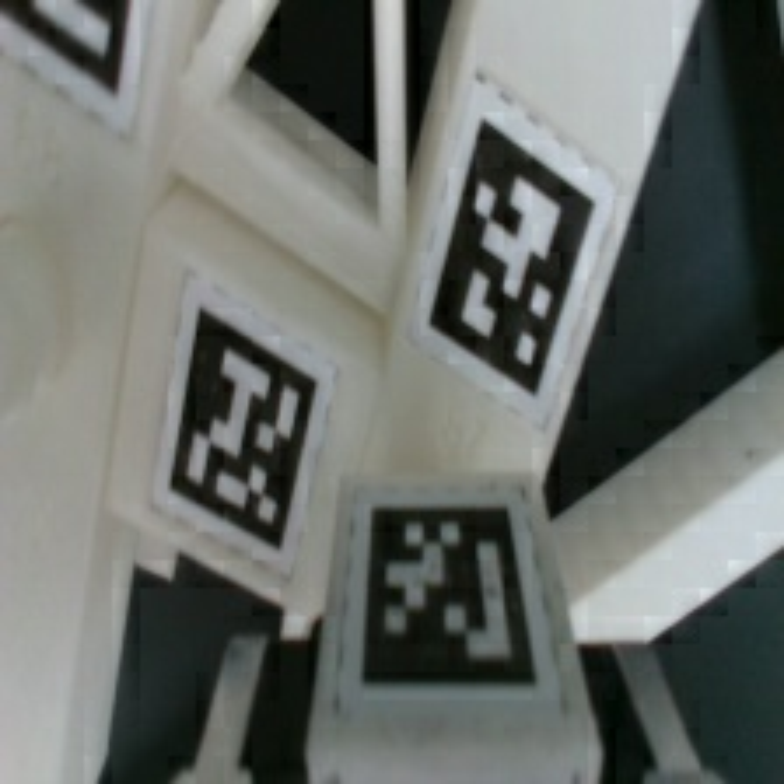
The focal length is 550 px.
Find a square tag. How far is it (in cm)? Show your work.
Position in the image: (250, 404)
Edge pixels: (169, 413), (320, 441)
Size in pixels = sqrt((320 - 169)^2 + (441 - 413)^2) = 154 px
Actual size ≈ 2.6 cm
Depth = focal length * actual size / size in pixels = 550 * 2.6 / 154 = 9.3 cm
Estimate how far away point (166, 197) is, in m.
0.09
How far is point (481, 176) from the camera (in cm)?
8.8
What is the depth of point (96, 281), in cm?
8.9
